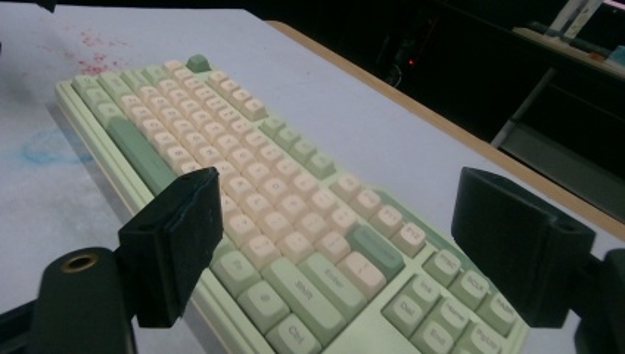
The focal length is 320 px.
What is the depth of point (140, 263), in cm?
6.5
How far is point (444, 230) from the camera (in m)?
0.281
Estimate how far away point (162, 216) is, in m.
0.069
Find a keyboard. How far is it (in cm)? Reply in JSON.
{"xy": [335, 276], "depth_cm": 18.0}
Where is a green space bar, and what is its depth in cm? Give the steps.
Pixel: (152, 170)
Edges: (130, 161), (150, 144)
Span in pixels = √((150 − 130)² + (161 − 144)²) = 26 px
Physical span ≈ 1.8 cm
Distance from the camera = focal length × physical span ÷ span in pixels = 320 × 1.8 ÷ 26 = 22.2 cm
